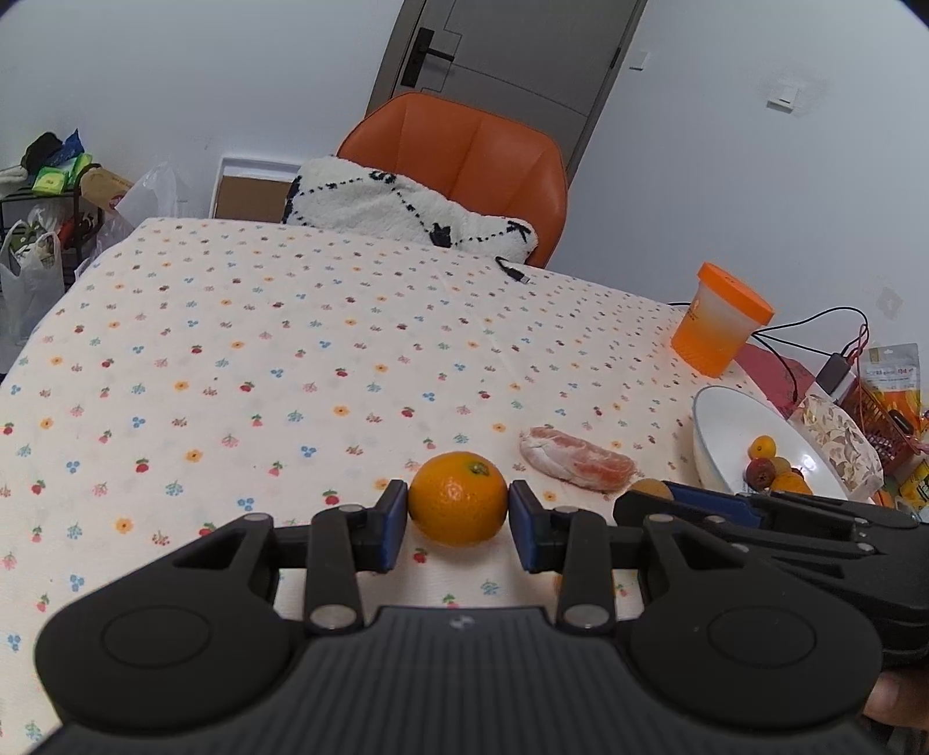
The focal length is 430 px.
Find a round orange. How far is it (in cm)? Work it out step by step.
Position in the image: (457, 498)
Edges: (458, 452), (458, 547)
Size in the image = 547 - 452 = 95 px
Real size ≈ 3.4 cm
Depth = focal length × real size / size in the image = 430 × 3.4 / 95 = 15.4 cm
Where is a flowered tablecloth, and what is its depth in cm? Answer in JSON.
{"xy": [262, 360], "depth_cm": 22.9}
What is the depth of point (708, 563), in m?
0.077
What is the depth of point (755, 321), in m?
0.386
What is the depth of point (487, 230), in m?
0.769
